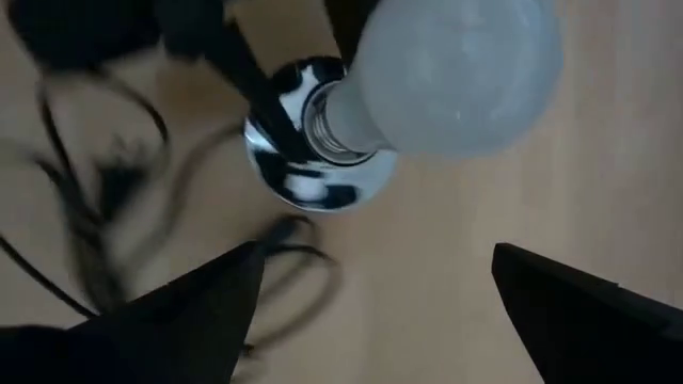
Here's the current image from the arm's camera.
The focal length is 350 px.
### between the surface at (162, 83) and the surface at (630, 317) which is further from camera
The surface at (162, 83).

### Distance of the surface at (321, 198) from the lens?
~0.227 metres.

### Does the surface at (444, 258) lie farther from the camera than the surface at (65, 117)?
Yes.

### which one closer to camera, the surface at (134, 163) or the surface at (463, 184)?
The surface at (134, 163).

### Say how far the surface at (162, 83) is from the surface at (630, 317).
~0.239 metres.

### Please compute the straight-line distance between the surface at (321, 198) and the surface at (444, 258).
~0.104 metres.

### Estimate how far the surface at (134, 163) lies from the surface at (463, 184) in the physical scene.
~0.222 metres.

